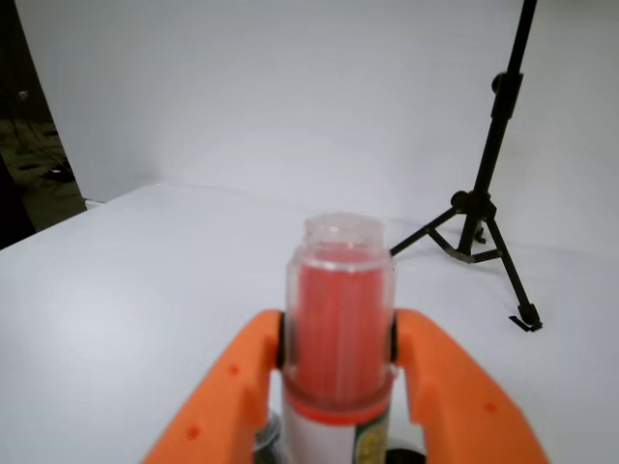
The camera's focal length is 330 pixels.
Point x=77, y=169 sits 0.739 m from the camera.
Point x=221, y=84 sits 0.511 m from the camera.
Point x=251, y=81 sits 0.490 m from the camera.
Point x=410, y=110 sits 0.430 m from the camera.
